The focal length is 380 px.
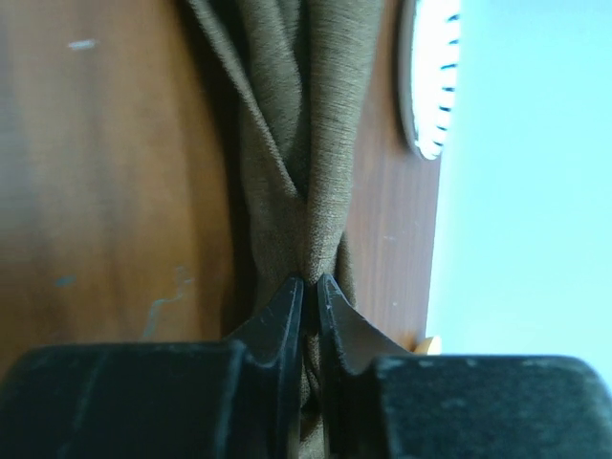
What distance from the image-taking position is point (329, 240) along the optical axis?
0.466 ft

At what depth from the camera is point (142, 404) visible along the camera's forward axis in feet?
0.101

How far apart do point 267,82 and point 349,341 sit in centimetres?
10.0

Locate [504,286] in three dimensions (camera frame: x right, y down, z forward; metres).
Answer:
(0.323, 0.086, 0.634)

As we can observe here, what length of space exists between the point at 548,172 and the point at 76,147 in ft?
2.018

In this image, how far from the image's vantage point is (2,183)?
0.296 ft

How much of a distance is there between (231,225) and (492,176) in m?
0.537

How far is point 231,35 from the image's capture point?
0.138m

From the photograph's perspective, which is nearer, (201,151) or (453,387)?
(453,387)

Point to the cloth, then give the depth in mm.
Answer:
(296,124), 142 mm

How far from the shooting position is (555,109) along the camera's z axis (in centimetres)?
52.6

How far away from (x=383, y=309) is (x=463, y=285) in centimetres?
32.5

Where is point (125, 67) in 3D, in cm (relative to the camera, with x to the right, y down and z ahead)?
(-5.7, -5.1, 11.3)

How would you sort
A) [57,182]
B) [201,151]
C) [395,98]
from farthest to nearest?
[395,98]
[201,151]
[57,182]

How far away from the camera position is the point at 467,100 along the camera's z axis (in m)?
0.574

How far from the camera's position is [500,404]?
0.100 feet

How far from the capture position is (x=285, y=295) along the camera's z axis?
11.6cm

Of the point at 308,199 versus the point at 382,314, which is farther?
the point at 382,314
